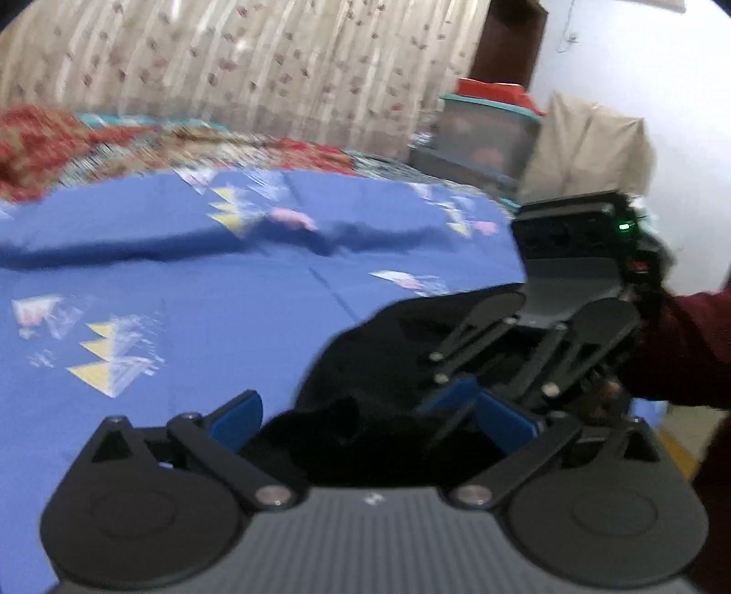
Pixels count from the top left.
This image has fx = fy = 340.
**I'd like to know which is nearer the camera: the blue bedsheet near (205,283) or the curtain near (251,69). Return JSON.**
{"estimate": "blue bedsheet"}

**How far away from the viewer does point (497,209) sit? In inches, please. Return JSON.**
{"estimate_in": 41.1}

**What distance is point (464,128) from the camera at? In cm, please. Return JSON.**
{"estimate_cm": 132.3}

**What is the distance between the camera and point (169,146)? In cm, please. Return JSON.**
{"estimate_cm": 70.2}

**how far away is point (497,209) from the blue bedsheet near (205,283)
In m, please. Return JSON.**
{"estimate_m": 0.940}

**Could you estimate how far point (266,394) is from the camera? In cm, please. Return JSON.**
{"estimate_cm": 30.7}

